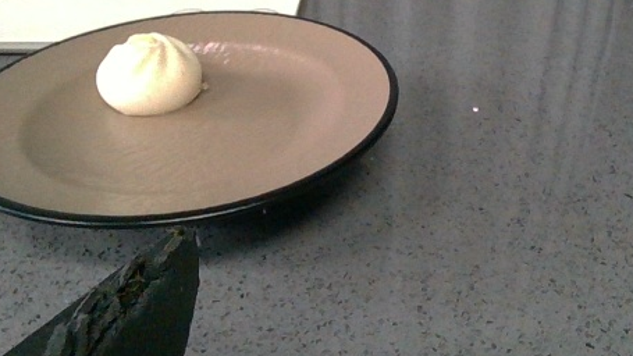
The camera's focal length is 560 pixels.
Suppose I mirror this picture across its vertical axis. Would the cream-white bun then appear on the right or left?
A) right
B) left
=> A) right
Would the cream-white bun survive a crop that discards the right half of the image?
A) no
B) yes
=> B) yes
